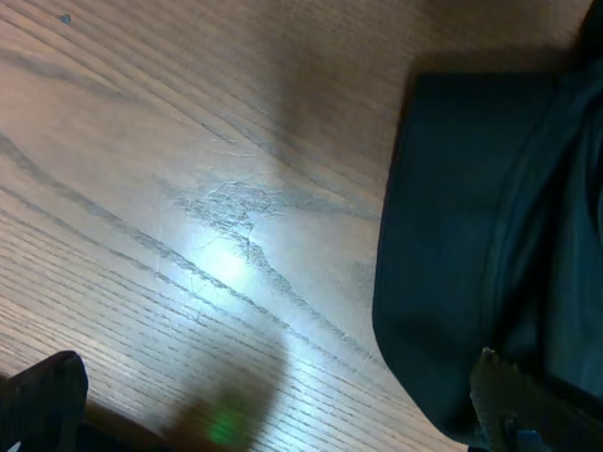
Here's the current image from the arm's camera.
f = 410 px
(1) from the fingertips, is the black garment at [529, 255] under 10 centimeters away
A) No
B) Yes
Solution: A
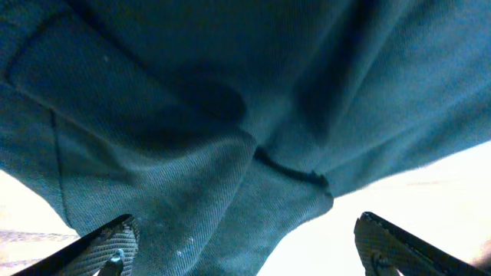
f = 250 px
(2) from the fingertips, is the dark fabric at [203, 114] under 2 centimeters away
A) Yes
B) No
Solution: B
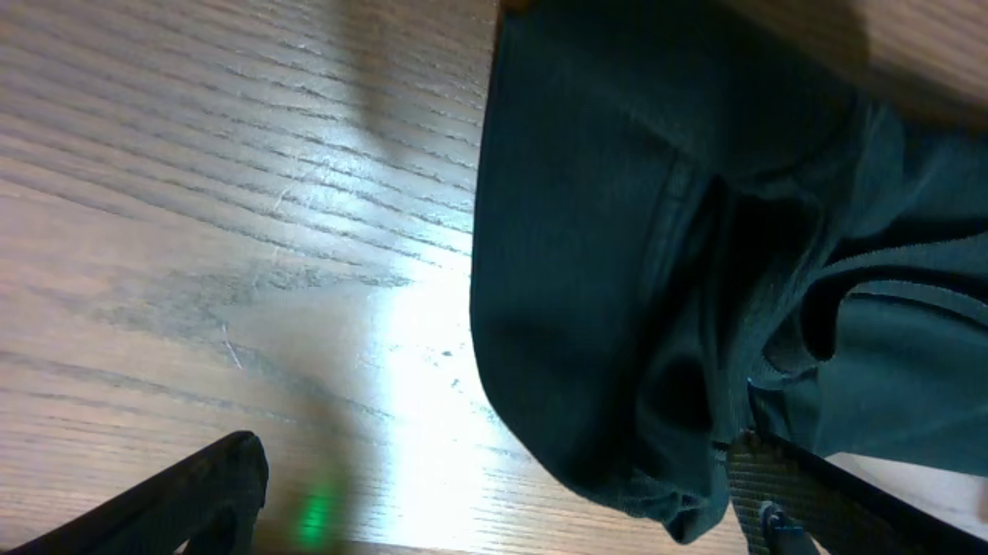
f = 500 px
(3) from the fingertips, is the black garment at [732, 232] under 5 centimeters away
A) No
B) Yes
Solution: A
